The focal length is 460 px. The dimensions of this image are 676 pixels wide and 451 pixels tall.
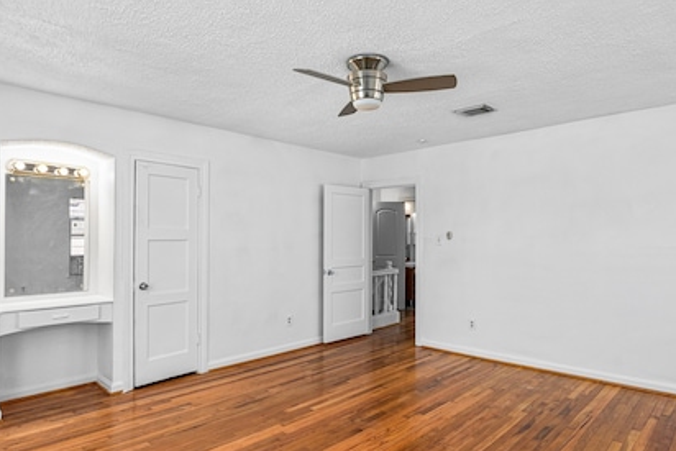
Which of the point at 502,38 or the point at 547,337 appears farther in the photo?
the point at 547,337

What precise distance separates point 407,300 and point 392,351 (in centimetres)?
356

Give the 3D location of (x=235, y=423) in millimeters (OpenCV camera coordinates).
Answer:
(-758, 1479, 3368)

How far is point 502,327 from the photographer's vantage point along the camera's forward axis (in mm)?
4992

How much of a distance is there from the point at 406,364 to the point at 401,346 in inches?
32.3

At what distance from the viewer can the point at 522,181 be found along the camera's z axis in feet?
16.0

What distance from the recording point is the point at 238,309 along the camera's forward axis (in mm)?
5057

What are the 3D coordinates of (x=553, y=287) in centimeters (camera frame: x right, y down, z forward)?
(223, 65, 462)

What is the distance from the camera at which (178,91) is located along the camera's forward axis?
3.68 m

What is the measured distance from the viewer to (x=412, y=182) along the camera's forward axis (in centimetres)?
589

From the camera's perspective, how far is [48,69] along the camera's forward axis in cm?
324

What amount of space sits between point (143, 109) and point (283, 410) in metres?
2.90

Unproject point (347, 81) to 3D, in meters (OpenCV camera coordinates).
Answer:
(0.06, -0.93, 3.00)

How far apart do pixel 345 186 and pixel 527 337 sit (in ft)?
9.55

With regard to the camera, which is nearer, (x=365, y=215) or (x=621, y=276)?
(x=621, y=276)

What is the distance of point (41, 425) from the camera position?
3.37 meters

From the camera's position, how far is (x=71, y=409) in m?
3.71

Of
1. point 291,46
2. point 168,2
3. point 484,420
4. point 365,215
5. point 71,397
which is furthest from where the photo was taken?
point 365,215

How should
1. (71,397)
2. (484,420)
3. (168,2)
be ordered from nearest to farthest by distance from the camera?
(168,2) < (484,420) < (71,397)

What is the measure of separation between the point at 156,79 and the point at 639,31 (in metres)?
3.13

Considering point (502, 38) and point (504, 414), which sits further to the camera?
point (504, 414)

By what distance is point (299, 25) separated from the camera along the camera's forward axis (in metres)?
2.50

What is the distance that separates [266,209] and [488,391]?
306 cm
